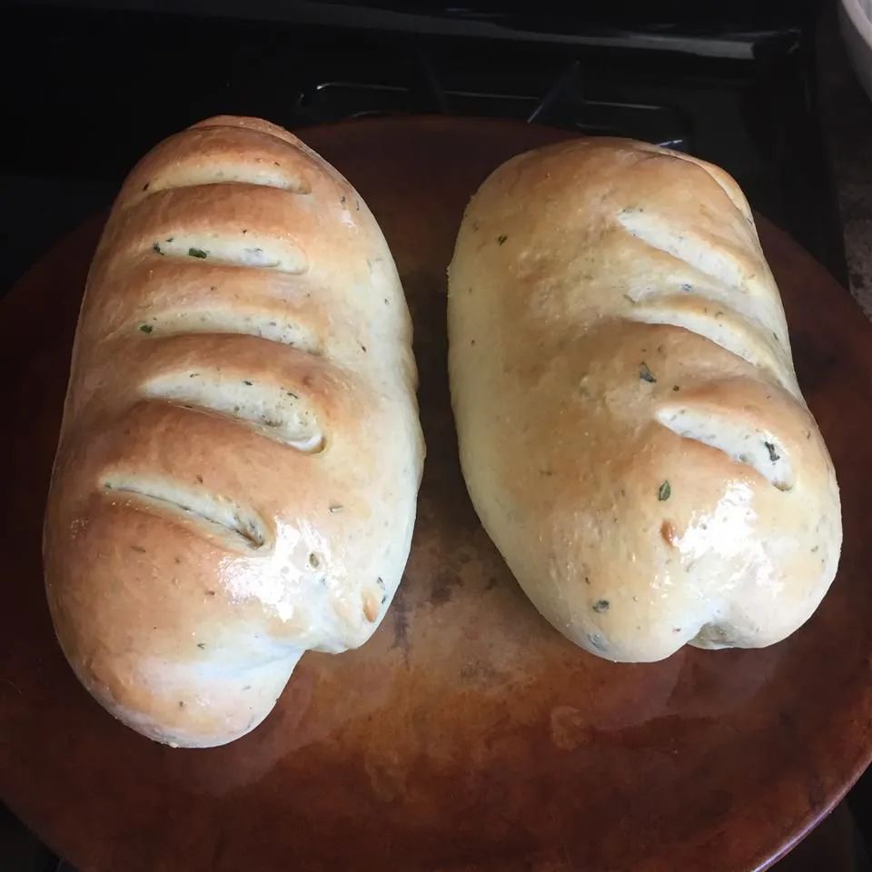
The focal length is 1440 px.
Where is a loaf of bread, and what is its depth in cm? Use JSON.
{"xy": [230, 435], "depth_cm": 48.5}
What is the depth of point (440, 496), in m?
0.563
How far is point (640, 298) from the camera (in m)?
0.521
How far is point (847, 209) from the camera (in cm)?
65.3
